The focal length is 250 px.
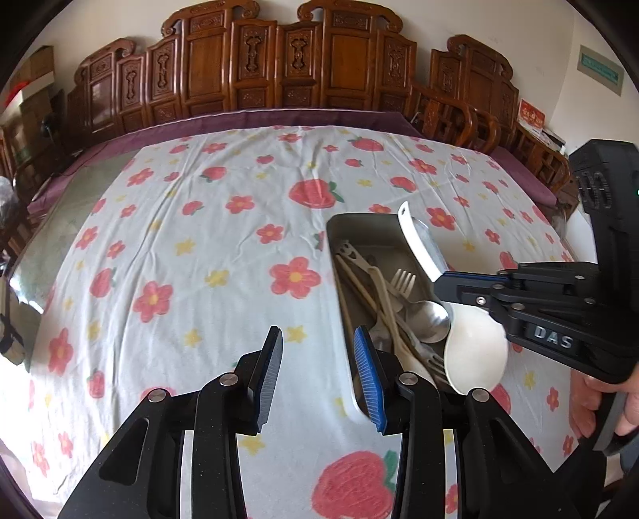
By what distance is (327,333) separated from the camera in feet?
0.777

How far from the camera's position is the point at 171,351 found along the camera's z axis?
0.679 feet

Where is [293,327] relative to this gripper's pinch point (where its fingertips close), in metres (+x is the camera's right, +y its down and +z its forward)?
(-0.025, 0.021, 0.108)

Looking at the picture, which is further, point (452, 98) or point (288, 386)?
point (452, 98)

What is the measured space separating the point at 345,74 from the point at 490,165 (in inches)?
32.49

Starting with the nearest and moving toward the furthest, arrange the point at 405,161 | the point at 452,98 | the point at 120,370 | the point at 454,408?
the point at 454,408, the point at 120,370, the point at 405,161, the point at 452,98

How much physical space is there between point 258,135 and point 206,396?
57.3cm

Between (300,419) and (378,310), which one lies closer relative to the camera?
(300,419)

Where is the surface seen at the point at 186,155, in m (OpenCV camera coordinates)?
(-0.293, -0.257, 0.443)

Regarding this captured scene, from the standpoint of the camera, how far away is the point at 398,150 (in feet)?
1.668

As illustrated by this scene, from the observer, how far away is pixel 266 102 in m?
0.976

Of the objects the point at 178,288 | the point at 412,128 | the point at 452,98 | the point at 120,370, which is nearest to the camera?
the point at 120,370

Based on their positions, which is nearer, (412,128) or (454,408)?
(454,408)

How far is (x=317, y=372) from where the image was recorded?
0.699ft

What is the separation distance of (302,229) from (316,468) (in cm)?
27.6

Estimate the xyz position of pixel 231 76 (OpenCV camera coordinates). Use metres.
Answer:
(-0.422, -0.941, 0.851)

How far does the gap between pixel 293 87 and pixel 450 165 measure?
88.7 centimetres

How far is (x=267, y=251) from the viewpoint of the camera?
293mm

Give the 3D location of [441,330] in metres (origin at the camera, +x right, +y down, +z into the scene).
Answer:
(0.124, 0.059, 0.223)

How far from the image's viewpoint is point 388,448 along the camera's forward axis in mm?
171

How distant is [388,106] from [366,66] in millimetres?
254

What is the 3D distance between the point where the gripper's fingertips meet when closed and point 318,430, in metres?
0.114

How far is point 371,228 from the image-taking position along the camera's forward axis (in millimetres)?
283

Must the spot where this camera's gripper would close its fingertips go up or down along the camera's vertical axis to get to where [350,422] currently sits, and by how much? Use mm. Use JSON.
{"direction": "down", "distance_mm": 98}

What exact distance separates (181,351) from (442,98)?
3.679ft

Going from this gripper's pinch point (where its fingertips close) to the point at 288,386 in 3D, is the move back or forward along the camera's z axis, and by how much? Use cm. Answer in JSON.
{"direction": "forward", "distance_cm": 7.2}

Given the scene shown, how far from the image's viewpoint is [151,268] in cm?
26.4
